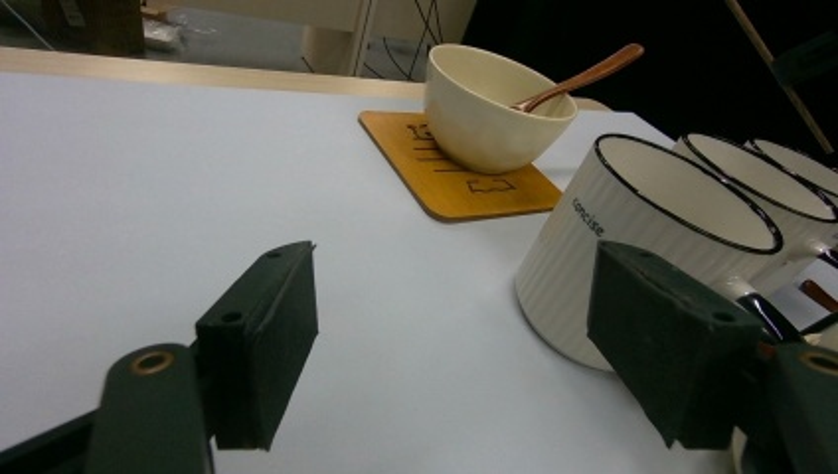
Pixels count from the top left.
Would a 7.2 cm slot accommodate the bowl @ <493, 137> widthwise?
no

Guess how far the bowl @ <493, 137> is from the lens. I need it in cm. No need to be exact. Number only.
30

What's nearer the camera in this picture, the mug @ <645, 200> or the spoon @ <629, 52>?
mug

